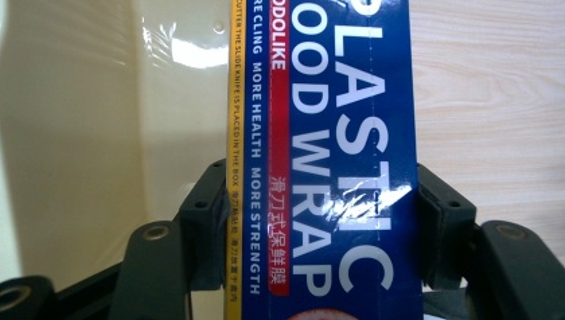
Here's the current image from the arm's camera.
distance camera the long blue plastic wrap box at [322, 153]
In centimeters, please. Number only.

8.2

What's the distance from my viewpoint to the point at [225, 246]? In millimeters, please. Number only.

77

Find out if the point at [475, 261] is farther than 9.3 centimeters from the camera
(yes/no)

No

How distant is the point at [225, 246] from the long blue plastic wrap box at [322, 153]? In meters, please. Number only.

0.036

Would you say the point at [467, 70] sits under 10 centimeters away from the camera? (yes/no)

No

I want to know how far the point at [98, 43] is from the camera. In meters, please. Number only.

0.192

